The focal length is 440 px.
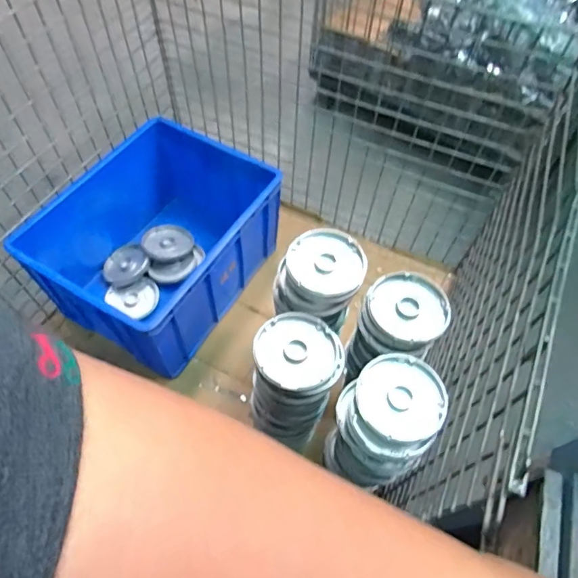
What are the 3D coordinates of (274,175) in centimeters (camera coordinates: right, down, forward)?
(-3.7, -28.9, 112.1)

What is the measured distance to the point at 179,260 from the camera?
4.067ft

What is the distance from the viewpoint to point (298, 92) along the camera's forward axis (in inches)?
43.30

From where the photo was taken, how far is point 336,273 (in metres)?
0.780

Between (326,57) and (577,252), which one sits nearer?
(326,57)

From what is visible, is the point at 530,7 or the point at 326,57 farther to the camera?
the point at 530,7

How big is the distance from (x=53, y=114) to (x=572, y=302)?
1948mm

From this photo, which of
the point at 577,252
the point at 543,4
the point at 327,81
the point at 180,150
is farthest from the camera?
the point at 577,252

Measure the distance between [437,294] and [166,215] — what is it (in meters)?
0.826

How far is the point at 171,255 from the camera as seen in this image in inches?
48.70

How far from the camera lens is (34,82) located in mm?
893

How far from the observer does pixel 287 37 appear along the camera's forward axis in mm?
984

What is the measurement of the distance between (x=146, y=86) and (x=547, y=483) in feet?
4.001

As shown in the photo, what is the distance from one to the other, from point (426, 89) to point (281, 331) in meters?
0.611

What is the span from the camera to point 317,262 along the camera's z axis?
79.5cm

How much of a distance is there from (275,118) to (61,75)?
51.7cm

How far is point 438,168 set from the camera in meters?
1.066

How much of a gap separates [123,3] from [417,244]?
37.94 inches

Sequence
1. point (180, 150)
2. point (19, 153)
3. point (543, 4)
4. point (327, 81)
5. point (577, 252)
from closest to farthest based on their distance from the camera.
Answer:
1. point (19, 153)
2. point (327, 81)
3. point (180, 150)
4. point (543, 4)
5. point (577, 252)

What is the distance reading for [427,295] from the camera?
0.783 meters

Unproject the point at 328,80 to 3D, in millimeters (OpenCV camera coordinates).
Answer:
(92, -483, 1019)

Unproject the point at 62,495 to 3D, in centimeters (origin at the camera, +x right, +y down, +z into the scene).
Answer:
(-5.0, 4.6, 9.8)

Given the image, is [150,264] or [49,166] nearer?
[49,166]
